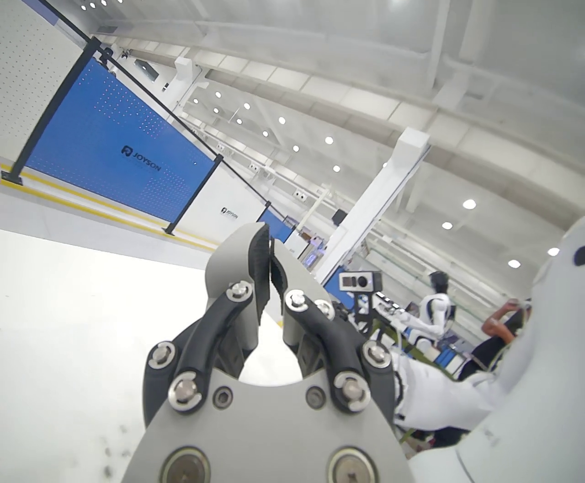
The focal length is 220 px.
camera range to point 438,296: 226 centimeters
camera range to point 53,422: 19 centimeters
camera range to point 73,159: 165 centimeters
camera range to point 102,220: 185 centimeters
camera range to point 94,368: 27 centimeters
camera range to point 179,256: 234 centimeters
